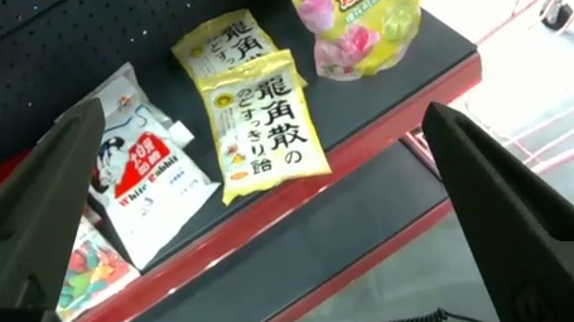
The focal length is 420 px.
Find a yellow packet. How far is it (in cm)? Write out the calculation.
Pixel: (270, 153)
Edge pixels: (215, 139), (306, 110)
Size in pixels = √((306 − 215)² + (139 − 110)²) = 96 px
Physical size ≈ 11.9 cm
Distance = focal length × physical size / size in pixels = 420 × 11.9 / 96 = 52.1 cm
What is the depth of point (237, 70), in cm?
57.6
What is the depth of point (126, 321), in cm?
51.2
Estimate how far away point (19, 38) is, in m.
0.524
